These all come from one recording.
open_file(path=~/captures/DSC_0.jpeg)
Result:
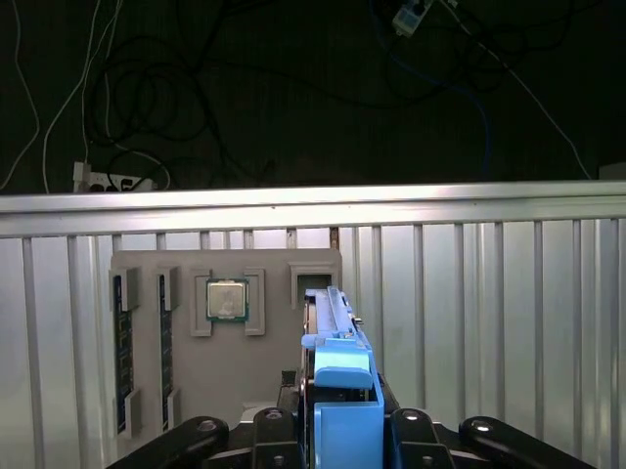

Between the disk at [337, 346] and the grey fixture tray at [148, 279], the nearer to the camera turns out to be the disk.
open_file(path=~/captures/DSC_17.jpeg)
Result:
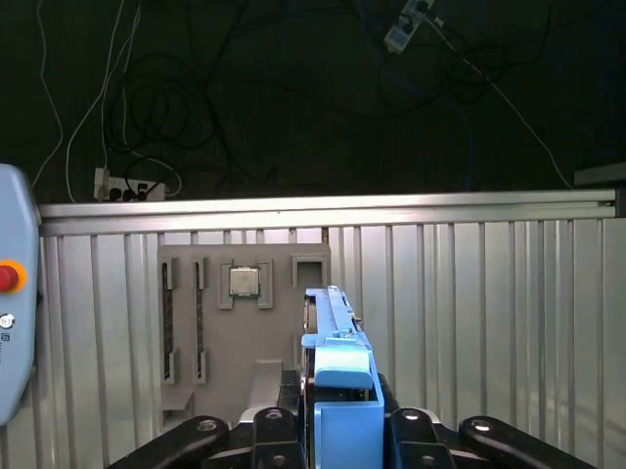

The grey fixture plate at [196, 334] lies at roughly 45 centimetres from the camera.
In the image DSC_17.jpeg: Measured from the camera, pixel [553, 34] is 134 centimetres away.
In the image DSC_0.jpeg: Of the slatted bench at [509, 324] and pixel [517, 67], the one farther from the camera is pixel [517, 67].
